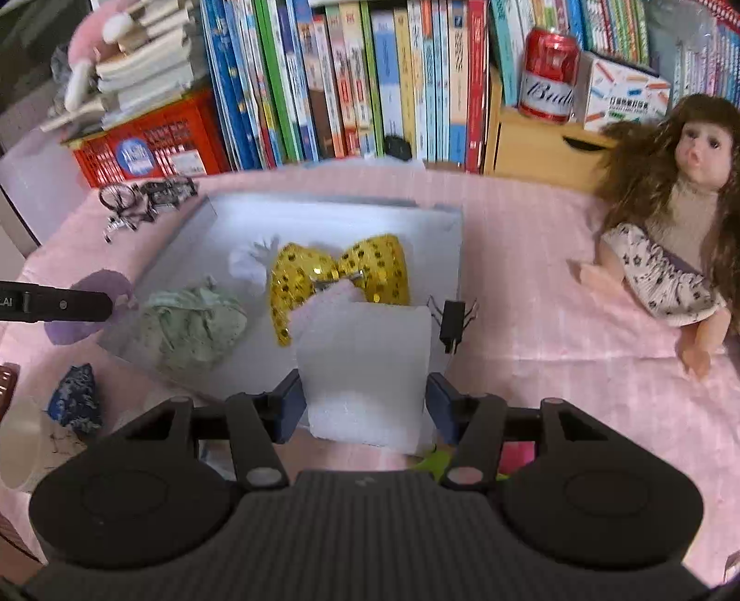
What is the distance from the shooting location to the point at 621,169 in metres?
0.28

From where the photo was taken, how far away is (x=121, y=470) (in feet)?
0.15

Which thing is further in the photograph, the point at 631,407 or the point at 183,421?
the point at 631,407

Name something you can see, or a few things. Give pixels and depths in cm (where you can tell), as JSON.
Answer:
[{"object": "crumpled green cloth", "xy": [194, 324], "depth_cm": 22.8}, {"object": "blue patterned cloth", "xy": [77, 397], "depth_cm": 21.5}, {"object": "yellow sequined bow", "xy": [370, 267], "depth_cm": 25.7}, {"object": "white foam block", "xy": [366, 365], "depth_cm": 12.1}, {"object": "black binder clip", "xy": [451, 320], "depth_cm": 23.3}, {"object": "long-haired doll", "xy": [671, 240]}]

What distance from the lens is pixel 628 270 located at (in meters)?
0.26

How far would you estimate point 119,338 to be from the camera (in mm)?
255

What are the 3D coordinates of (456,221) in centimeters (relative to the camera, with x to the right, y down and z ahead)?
(8.7, -6.9, 31.8)

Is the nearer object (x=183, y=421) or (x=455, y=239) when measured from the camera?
(x=183, y=421)

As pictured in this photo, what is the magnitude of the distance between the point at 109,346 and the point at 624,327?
18.24 inches

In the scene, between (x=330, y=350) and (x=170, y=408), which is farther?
(x=330, y=350)

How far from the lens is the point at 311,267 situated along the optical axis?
0.27 meters

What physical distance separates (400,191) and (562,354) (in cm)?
26.1

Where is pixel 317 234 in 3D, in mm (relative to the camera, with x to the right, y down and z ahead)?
(-50, -61, 350)

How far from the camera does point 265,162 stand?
1.537ft

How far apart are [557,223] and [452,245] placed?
0.14 m

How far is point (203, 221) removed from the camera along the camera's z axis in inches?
14.74

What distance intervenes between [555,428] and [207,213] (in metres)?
0.41

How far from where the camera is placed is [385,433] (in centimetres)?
12.9
